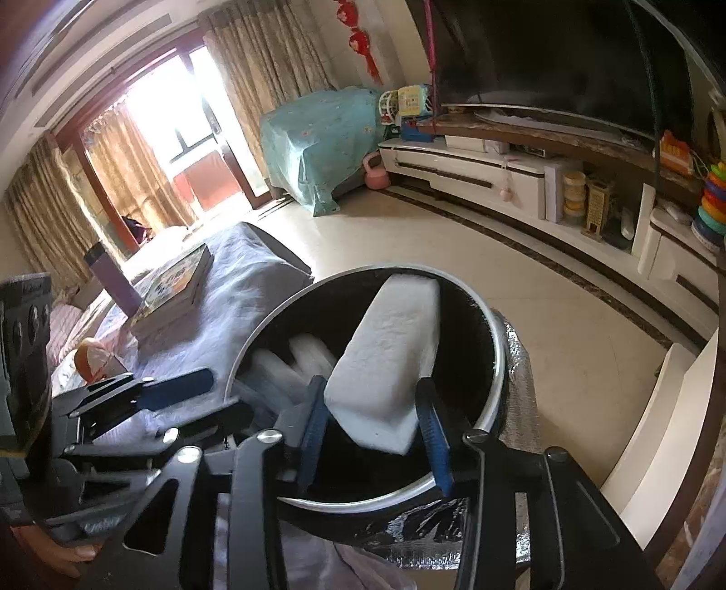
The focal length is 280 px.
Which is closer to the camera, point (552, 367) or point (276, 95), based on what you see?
point (552, 367)

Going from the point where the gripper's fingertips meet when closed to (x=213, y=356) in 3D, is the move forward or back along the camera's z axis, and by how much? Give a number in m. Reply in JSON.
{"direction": "forward", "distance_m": 0.114}

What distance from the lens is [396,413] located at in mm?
116

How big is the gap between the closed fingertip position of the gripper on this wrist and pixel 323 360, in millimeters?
103

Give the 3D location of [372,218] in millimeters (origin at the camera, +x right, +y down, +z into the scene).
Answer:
(22, -499, 1432)

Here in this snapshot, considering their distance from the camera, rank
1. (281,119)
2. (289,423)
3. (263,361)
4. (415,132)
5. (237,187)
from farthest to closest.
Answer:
(237,187) > (281,119) > (415,132) > (263,361) > (289,423)

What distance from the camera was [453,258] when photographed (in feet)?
3.311

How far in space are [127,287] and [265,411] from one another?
0.543 meters

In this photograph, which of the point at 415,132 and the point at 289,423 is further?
the point at 415,132

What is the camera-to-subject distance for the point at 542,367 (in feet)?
1.976

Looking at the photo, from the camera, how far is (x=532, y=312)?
72.3cm

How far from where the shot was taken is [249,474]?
60 mm

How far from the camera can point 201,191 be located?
9.011ft

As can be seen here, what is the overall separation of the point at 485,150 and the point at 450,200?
1.290 ft

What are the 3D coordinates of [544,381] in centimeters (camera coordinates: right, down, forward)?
(43.2, 16.8, 57.6)

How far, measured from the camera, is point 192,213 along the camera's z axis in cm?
279.0

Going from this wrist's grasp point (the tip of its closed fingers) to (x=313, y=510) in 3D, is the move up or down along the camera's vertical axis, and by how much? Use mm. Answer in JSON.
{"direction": "down", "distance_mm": 61}

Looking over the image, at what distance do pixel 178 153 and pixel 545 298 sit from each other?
12.242 ft

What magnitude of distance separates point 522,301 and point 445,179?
2.378ft

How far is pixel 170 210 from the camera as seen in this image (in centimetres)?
260.1

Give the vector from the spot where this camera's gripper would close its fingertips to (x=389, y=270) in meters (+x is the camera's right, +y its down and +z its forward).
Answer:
(0.017, -0.071, 0.097)

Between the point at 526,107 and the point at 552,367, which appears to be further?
the point at 526,107

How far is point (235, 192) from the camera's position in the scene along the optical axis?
2.952 m

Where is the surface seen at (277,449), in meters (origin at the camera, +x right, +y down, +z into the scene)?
(-0.027, 0.041, 0.074)

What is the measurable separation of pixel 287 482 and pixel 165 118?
377.5 cm

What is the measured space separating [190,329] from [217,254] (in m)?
0.207

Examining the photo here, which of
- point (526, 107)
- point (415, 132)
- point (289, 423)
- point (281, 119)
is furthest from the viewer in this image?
point (281, 119)
